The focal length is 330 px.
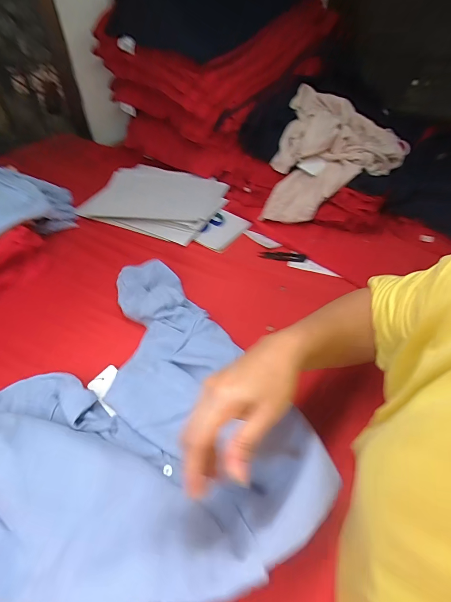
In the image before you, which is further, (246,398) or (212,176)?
(212,176)

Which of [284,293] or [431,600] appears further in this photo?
[284,293]

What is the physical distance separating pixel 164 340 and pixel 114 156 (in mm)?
734

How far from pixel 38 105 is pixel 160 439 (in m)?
1.30

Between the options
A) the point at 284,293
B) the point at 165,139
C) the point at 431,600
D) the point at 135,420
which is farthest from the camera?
the point at 165,139

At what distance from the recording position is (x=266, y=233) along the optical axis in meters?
0.73

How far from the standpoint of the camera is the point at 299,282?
64.7 cm

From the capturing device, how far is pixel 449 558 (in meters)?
0.19

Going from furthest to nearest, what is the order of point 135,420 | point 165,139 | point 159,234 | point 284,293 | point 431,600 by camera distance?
point 165,139 > point 159,234 > point 284,293 > point 135,420 > point 431,600

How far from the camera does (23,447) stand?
1.257ft

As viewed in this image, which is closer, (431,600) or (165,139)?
(431,600)

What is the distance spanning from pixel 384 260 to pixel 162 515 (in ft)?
1.97

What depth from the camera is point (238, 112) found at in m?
0.77

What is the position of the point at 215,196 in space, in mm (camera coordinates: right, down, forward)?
(-24, -260, 821)

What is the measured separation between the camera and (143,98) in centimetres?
82.7

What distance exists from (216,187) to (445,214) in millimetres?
524

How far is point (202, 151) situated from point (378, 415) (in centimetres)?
72.5

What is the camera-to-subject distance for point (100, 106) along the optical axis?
980 millimetres

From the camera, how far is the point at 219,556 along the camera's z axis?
273mm

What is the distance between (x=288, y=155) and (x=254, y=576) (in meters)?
0.73

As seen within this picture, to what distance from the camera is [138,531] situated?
29.3 cm

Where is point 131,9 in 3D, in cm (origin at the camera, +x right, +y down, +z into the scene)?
(-27.1, -83.6, 94.5)

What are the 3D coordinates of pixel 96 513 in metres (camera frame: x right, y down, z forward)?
(-0.121, 0.199, 0.308)
